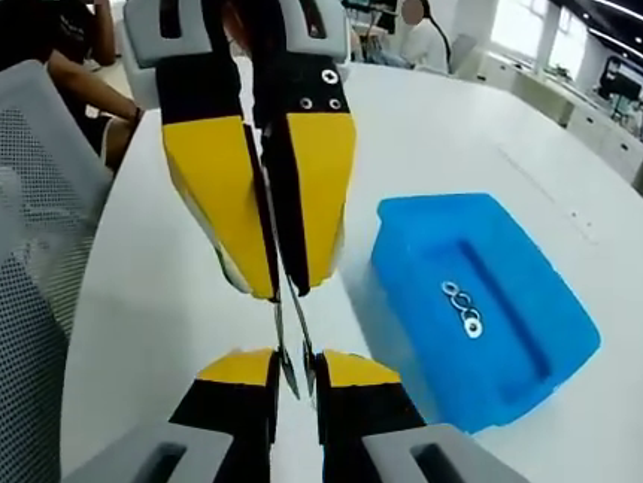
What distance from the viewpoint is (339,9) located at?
91 millimetres

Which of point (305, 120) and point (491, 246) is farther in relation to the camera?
point (491, 246)

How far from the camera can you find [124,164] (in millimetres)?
294

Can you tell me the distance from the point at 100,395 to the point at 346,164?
18.3 centimetres

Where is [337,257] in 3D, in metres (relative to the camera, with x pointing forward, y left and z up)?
(0.086, -0.004, -0.004)

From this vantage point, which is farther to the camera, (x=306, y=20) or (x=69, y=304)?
(x=69, y=304)

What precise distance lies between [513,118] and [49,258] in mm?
957

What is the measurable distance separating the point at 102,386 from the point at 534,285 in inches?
12.16

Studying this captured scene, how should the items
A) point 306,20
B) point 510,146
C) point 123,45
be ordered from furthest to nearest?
point 510,146 > point 306,20 > point 123,45

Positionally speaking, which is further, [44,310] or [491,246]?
[491,246]

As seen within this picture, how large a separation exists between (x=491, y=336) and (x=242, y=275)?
21.0 centimetres

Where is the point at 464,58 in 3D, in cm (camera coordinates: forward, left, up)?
(190.2, -110.4, 132.8)

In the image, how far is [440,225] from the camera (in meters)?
0.258

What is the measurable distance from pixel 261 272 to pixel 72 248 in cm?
26.5

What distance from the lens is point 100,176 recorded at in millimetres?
265

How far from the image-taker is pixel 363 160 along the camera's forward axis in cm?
36.9

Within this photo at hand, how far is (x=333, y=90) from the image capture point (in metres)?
0.085

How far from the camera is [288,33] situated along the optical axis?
3.23 inches

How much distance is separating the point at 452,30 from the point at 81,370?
4522 mm

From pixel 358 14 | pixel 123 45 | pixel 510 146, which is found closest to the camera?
pixel 123 45

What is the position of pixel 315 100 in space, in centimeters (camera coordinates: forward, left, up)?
(8.2, 0.1, 3.9)

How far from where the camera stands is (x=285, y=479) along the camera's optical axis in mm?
129

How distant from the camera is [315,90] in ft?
0.272
